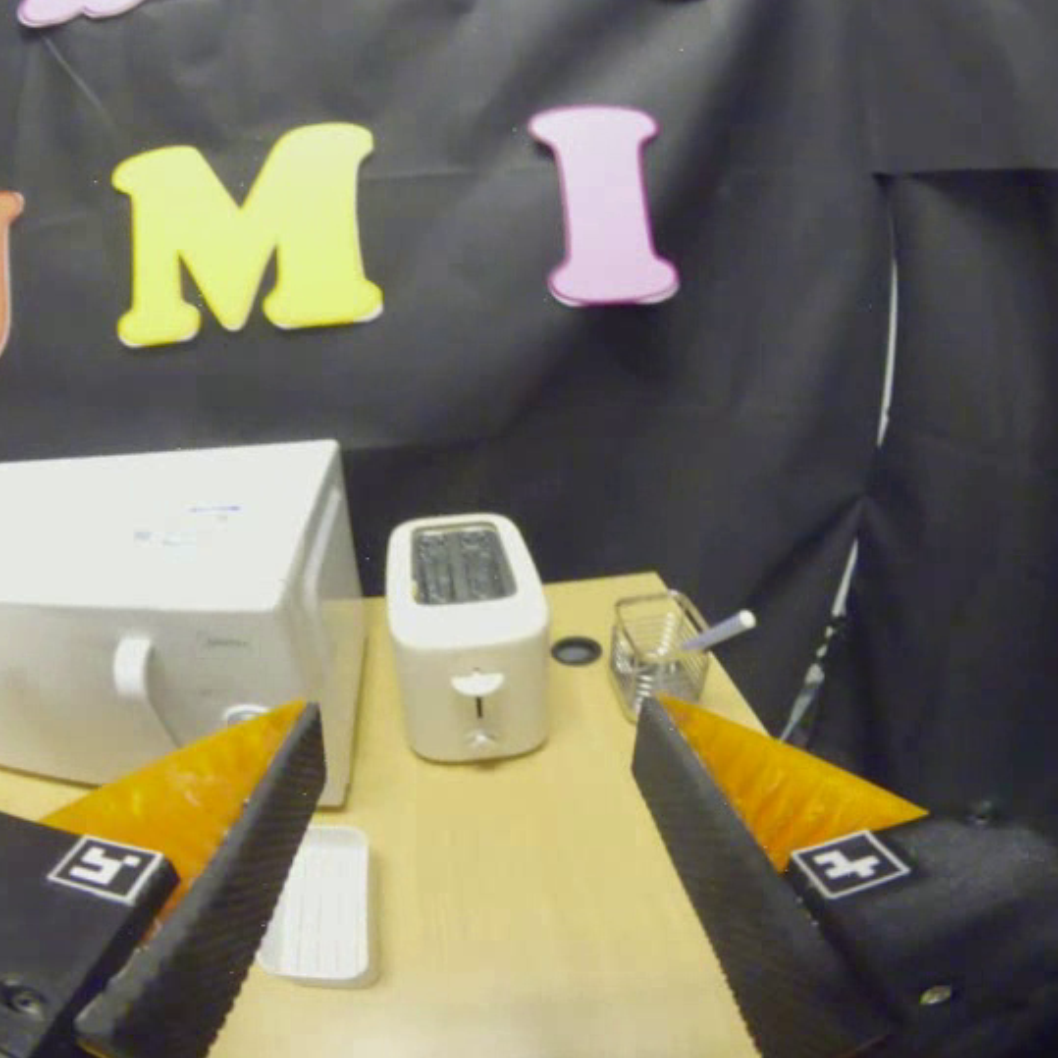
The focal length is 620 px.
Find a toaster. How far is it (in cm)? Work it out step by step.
Position in the image: (468, 640)
Edges: (391, 639), (550, 639)
Size in the image = 550 - 391 = 159 px
Physical size ~ 12.2 cm
Distance = focal length * physical size / size in the image = 620 * 12.2 / 159 = 47.6 cm
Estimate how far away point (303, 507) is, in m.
0.475
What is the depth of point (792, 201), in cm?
71.6
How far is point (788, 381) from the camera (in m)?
0.798
